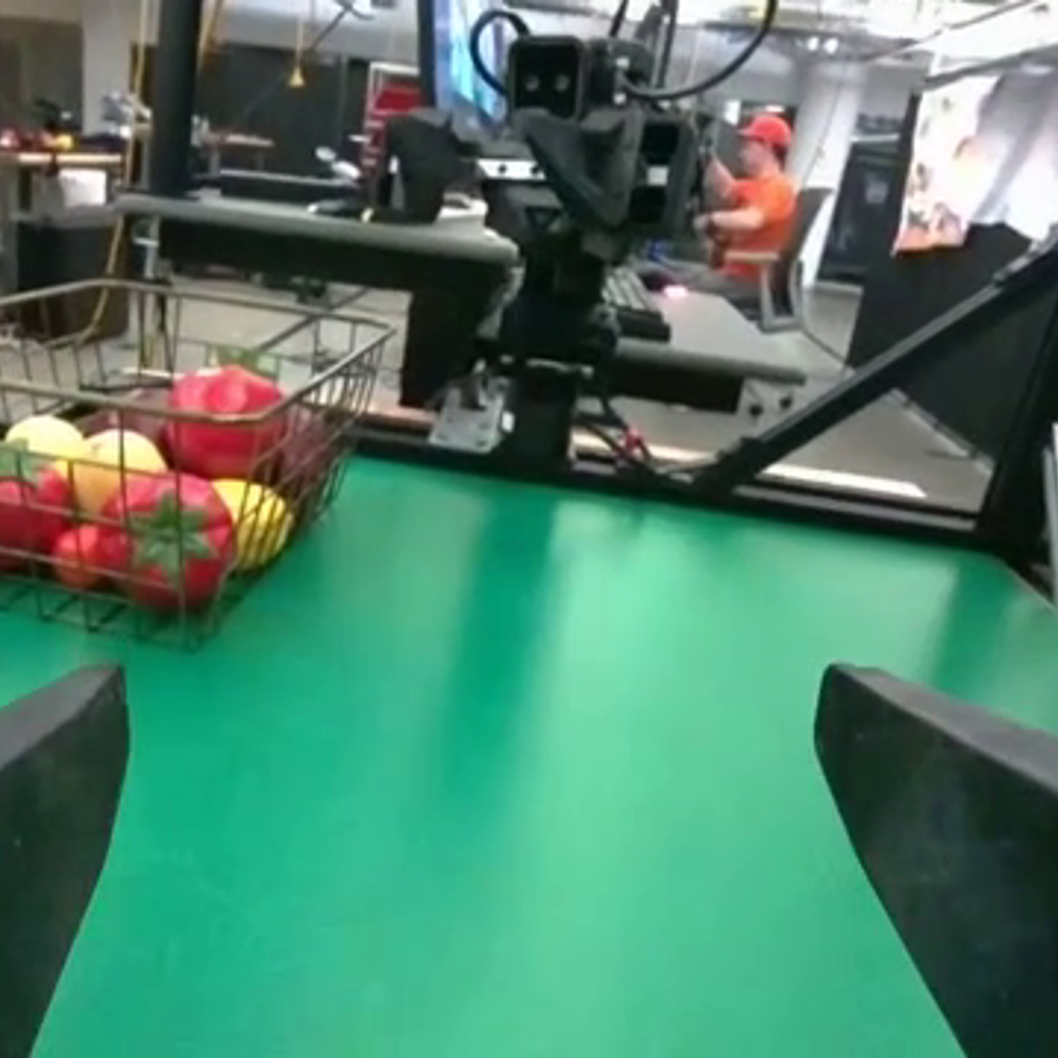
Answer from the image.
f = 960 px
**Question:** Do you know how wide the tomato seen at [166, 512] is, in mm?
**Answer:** 65 mm

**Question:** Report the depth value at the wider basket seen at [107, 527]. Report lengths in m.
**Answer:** 0.469 m

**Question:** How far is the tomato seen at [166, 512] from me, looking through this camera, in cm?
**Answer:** 45.9 cm

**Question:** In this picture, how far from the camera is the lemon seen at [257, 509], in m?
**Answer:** 0.522 m

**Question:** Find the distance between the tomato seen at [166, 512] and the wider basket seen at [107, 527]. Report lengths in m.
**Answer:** 0.034 m

